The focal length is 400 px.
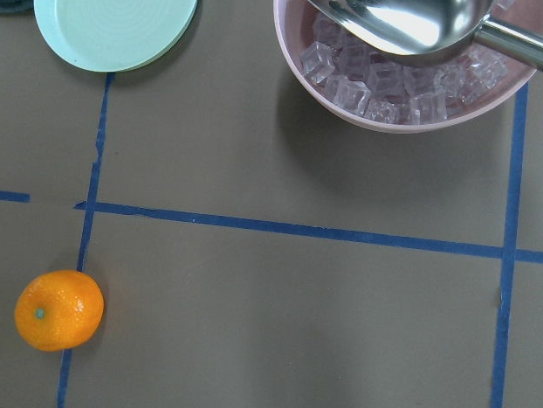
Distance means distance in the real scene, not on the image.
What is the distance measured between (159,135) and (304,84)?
0.18 m

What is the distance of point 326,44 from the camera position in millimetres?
343

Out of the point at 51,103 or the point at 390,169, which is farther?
the point at 51,103

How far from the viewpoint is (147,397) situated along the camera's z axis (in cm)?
39.3

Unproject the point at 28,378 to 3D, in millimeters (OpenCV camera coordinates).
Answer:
(-250, 180, 414)

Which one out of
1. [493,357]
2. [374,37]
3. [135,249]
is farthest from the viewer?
[135,249]

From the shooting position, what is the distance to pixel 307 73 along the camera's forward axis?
1.098 feet

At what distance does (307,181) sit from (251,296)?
0.400 ft

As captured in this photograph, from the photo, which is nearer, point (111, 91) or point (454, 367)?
point (454, 367)

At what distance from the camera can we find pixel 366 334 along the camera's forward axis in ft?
1.20

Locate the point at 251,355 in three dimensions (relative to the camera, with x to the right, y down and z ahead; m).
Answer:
(-0.018, 0.142, 0.380)

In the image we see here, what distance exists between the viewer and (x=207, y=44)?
41.3 cm

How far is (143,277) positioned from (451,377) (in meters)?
0.30

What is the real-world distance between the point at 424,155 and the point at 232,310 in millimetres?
230

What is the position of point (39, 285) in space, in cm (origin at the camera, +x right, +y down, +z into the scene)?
(-21.0, 7.4, 36.6)

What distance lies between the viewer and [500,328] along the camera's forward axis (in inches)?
13.68

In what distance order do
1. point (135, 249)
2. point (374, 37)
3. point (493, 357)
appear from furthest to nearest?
point (135, 249)
point (493, 357)
point (374, 37)

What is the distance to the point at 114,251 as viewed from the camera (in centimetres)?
41.1

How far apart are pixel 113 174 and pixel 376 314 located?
0.29m

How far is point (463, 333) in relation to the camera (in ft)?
1.16

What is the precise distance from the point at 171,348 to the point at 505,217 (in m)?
0.33

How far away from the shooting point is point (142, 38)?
0.42 metres

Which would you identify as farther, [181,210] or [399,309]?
[181,210]
